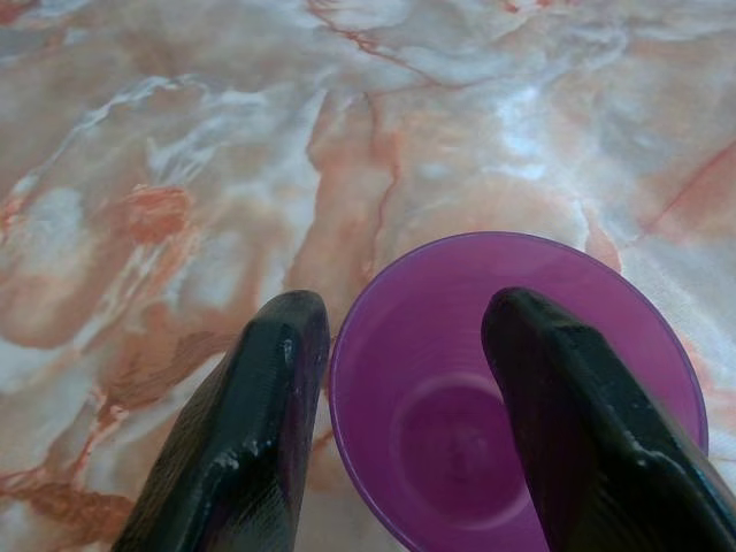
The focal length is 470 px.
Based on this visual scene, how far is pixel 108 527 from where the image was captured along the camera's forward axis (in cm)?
15.8

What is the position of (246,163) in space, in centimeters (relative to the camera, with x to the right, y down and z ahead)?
(-6.8, -6.0, 24.9)

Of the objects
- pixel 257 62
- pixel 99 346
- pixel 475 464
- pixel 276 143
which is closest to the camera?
pixel 475 464

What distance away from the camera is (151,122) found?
27.4 centimetres

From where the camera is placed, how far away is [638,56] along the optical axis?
0.275 m

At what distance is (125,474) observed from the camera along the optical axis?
0.541 feet

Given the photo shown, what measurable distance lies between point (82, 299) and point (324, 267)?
0.112 meters

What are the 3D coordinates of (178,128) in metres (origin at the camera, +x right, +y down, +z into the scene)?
(-0.113, -0.086, 0.269)

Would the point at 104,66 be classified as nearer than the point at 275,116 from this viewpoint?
No

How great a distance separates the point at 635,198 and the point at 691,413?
5.88 inches

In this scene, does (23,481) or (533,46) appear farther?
(533,46)

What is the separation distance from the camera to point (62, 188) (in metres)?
0.250

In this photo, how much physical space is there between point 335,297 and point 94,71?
24.9cm

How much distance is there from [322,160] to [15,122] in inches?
7.95

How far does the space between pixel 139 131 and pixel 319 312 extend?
23.4cm

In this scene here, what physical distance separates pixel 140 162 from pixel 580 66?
10.27 inches

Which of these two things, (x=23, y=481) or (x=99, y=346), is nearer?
(x=23, y=481)

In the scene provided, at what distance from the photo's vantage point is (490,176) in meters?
0.231

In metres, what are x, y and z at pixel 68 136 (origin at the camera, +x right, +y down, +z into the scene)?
(-0.182, -0.082, 0.273)

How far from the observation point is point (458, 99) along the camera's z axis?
26.5cm

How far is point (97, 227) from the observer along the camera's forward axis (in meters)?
0.233

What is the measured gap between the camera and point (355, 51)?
29.7 cm

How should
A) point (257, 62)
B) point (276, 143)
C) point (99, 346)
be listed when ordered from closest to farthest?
1. point (99, 346)
2. point (276, 143)
3. point (257, 62)
